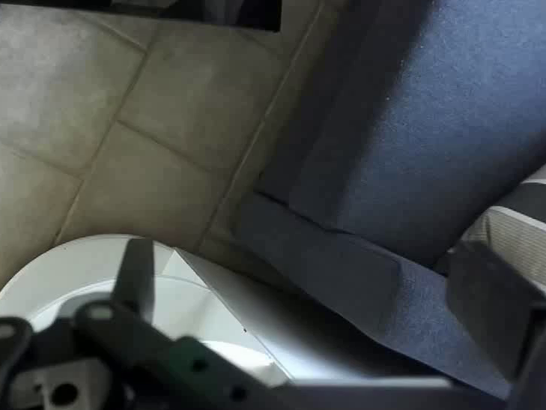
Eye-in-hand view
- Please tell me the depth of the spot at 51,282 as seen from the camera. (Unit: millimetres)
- That's 919 millimetres.
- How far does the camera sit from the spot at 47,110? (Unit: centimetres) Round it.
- It's about 103 centimetres away.
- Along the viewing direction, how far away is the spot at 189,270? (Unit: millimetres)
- About 1003 millimetres.
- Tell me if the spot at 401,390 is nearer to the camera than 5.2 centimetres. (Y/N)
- N
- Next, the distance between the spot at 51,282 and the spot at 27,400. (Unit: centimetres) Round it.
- About 89 centimetres, straight-line.
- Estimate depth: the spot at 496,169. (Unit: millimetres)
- Roughly 986 millimetres from the viewpoint.
